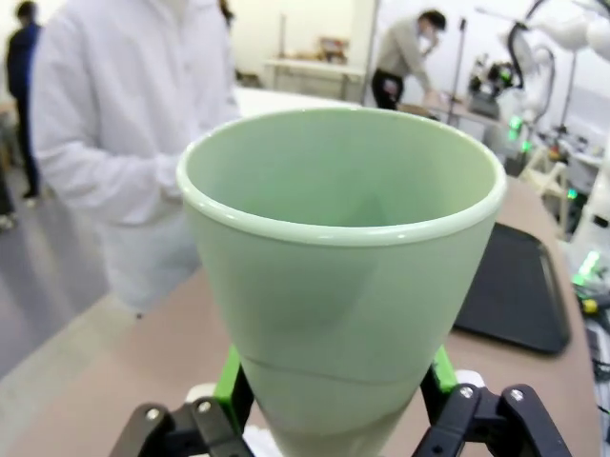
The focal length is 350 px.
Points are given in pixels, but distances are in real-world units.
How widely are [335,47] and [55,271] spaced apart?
3.117 metres

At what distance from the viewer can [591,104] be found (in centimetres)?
156.8

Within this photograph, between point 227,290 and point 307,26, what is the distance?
12.355 ft

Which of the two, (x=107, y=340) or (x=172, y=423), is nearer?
(x=172, y=423)

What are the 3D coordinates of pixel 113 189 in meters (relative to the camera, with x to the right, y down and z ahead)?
(-0.323, -0.074, 0.517)

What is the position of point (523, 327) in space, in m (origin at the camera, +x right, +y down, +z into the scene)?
(0.314, 0.135, 0.419)

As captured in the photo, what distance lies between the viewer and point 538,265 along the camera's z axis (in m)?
0.557

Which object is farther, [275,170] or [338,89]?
[338,89]

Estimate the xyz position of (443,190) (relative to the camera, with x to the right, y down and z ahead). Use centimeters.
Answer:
(4.2, -1.3, 10.0)

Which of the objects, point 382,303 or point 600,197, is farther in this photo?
point 600,197

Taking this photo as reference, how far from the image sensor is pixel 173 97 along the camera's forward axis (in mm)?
550

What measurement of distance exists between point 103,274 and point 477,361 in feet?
6.277

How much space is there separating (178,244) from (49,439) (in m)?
0.465

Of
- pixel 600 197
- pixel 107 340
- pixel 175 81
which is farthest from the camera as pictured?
pixel 107 340

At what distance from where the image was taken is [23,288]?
1.504 metres

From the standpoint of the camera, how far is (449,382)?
0.320 ft

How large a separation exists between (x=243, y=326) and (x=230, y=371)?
0.044 metres

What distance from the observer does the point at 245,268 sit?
62mm

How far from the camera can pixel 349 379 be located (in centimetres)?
7.7

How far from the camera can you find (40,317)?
1364 millimetres

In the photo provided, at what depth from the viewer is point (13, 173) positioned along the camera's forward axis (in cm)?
272.3

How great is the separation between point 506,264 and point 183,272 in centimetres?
62.7

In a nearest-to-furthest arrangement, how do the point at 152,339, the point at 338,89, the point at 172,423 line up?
the point at 172,423, the point at 152,339, the point at 338,89
